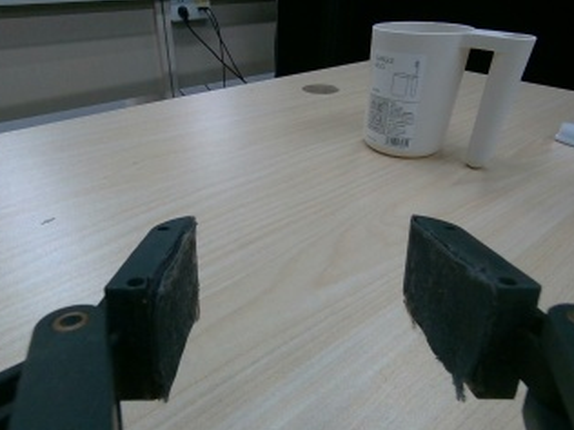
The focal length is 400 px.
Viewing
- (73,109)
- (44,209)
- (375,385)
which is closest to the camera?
(375,385)

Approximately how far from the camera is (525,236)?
26.5 cm

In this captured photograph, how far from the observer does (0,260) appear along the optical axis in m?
0.23

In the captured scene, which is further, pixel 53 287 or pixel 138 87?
pixel 138 87

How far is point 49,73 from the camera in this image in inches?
50.95

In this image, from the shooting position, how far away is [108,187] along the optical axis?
32.0cm

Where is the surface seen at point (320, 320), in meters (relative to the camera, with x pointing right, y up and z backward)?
(0.016, -0.052, -0.196)

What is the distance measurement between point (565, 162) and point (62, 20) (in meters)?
1.46

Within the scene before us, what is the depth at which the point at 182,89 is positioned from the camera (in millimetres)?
1670

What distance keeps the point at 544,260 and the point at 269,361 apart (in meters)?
0.18

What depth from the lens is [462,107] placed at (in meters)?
0.53

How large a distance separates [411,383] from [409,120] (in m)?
0.24

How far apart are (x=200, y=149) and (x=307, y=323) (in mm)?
254

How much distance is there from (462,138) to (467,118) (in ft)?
0.25

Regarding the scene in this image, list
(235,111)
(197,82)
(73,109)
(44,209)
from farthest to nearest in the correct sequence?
1. (197,82)
2. (73,109)
3. (235,111)
4. (44,209)

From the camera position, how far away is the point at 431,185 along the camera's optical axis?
330 millimetres

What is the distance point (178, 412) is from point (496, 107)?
1.010 feet

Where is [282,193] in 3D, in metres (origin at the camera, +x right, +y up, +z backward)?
(-0.004, 0.017, -0.314)

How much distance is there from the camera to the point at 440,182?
1.098 ft

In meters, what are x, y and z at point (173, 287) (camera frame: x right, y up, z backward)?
(-0.023, -0.015, -0.078)

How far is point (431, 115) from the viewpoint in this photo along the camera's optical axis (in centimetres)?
33.8

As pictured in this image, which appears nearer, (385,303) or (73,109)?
(385,303)

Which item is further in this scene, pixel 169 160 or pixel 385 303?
pixel 169 160
